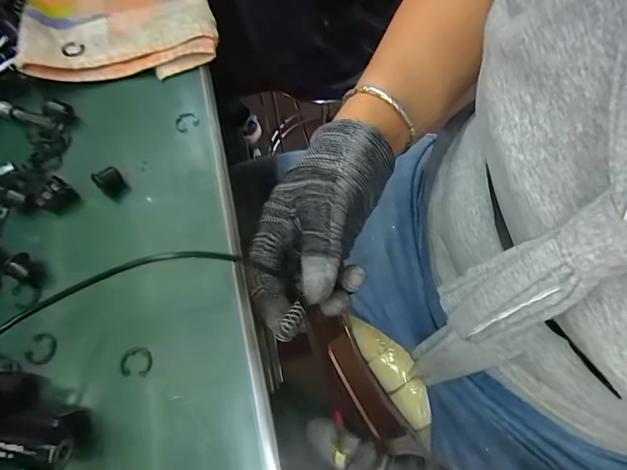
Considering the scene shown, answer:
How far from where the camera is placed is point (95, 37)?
0.343 m

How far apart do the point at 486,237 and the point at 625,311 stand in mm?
126

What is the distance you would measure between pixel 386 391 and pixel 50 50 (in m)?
0.498

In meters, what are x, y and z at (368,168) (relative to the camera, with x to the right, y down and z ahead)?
(0.036, -0.044, 0.256)

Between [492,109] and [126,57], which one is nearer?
[492,109]

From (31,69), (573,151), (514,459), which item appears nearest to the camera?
(573,151)

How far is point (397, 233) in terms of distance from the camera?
0.406 m

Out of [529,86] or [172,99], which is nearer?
[529,86]

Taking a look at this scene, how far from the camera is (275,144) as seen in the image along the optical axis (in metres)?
1.116

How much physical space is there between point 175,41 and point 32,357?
0.267 m

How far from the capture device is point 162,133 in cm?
31.3

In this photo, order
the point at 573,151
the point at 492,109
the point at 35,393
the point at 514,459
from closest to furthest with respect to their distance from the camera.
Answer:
1. the point at 573,151
2. the point at 492,109
3. the point at 35,393
4. the point at 514,459

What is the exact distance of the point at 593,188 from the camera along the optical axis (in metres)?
0.150

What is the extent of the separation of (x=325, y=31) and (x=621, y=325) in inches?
20.61

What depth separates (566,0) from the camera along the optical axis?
13.5 centimetres

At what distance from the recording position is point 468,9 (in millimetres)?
301

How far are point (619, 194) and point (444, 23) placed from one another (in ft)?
0.790

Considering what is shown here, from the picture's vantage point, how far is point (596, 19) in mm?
132

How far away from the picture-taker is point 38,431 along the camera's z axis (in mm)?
208

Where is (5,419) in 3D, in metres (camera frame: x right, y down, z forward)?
(-0.165, 0.099, 0.209)

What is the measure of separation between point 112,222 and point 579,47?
11.73 inches

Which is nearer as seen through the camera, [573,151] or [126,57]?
[573,151]

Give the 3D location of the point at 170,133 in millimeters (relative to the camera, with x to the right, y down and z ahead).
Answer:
(-114, -81, 313)
